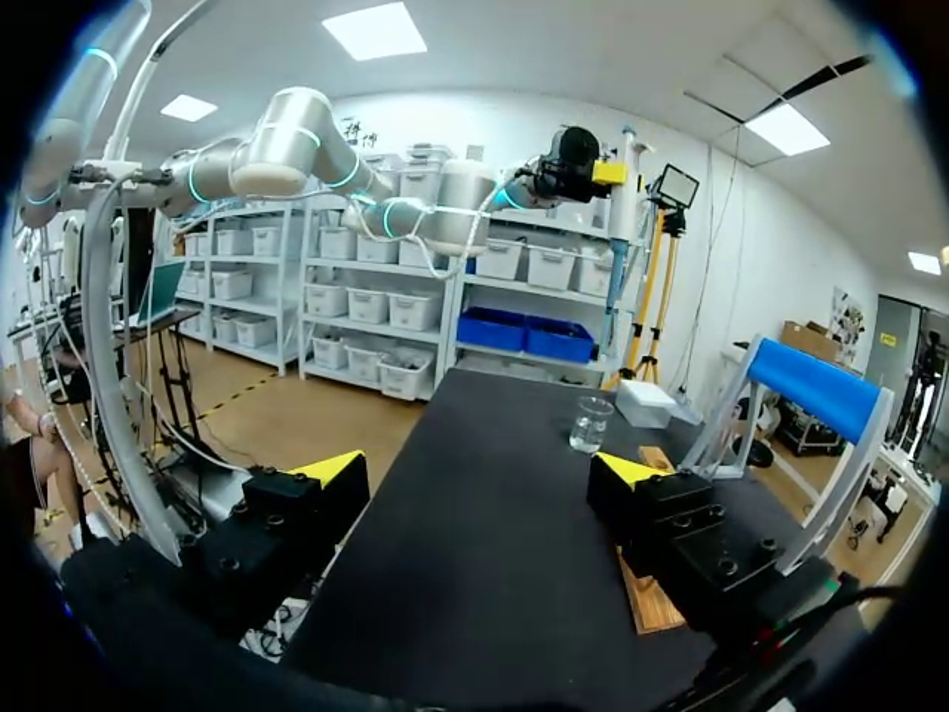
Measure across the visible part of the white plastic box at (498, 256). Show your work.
True span ≈ 22.3 cm
Endpoints: (495, 278), (501, 241)
Span in pixels = √((501 - 495)² + (278 - 241)²) = 37 px
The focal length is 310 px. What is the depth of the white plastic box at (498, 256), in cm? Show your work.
Distance = focal length × true span / span in pixels = 310 × 22.3 / 37 = 186.8 cm
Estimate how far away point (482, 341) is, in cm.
193.5
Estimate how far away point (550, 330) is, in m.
2.241
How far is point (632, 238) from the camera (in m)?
0.313
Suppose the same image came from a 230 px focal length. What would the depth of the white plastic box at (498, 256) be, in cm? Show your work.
Distance = focal length × true span / span in pixels = 230 × 22.3 / 37 = 138.6 cm
